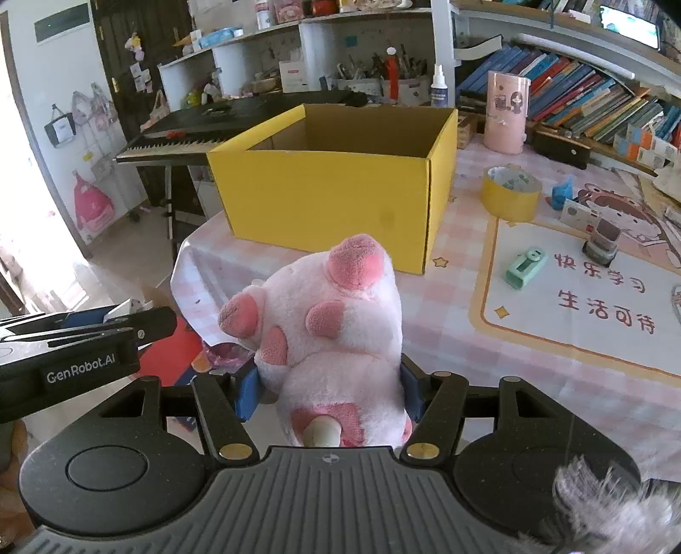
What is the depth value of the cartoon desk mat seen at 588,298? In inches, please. 9.5 in.
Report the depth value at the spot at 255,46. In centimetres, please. About 98.2 cm.
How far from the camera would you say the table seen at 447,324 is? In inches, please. 9.8 in or so.
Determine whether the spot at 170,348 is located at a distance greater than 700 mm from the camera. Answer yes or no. Yes
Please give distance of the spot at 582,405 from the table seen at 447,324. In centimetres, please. My estimate is 15.1 cm.
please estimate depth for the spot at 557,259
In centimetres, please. The spot at 557,259 sits about 28.8 cm away.
